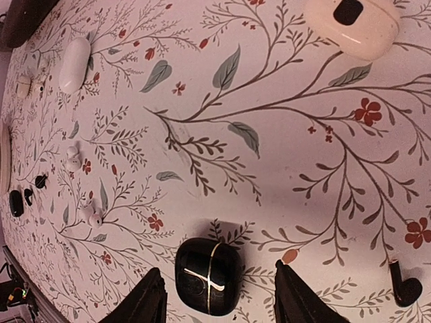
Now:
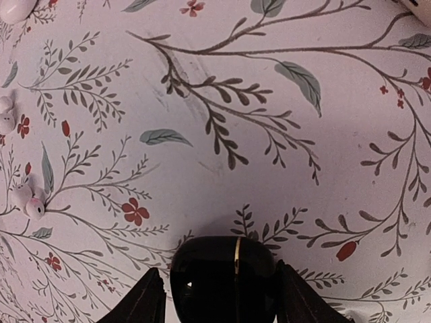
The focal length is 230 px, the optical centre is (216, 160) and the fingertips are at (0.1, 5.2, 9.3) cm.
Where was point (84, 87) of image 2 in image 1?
[123, 143]
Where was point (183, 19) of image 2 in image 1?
[174, 98]
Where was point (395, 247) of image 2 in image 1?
[336, 257]
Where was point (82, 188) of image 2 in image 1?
[125, 207]
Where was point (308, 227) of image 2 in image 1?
[257, 236]
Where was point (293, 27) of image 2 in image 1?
[240, 94]
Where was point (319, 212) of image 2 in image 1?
[263, 225]
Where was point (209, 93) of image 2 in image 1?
[191, 148]
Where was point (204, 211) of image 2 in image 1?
[192, 222]
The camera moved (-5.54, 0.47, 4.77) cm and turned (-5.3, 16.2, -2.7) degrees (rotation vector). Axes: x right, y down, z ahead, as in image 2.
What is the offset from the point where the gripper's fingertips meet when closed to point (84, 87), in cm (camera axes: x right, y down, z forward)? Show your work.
In image 1: (123, 143)
Lens distortion: too large to triangulate
Estimated depth ≈ 10.5 cm
Right of the camera ≈ -7.1 cm
Down from the camera ≈ -3.9 cm
From the fingertips = (right, down, depth) - fingertips = (-7.1, -3.9, 10.5) - (0.1, 5.2, 9.3) = (-7.2, -9.1, 1.2) cm
Is that point where the fingertips would close? no
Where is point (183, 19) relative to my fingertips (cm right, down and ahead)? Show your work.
In image 1: (174, 98)
Lens distortion: noticeable, but triangulation still works here
Corrected for the turn = (174, 98) rotated by (5.3, -16.2, 2.7) degrees = (102, 63)
Parallax in x = 102 - 183 = -81 px
Pixels from centre = 102 - 216 = -114 px
Depth = (focal length · move right - pixels from centre · move ahead) / parallax = (230 · (-5.54) - (-114) · 4.77) / (-81) = (-1274.2 - (-543.78)) / (-81) = -730.42 / (-81) = 9.0 cm
Right of the camera ≈ -1.5 cm
Down from the camera ≈ -6.3 cm
From the fingertips = (right, down, depth) - fingertips = (-1.5, -6.3, 9.0) - (0.1, 5.2, 9.3) = (-1.6, -11.5, -0.3) cm
Is that point where the fingertips would close? no
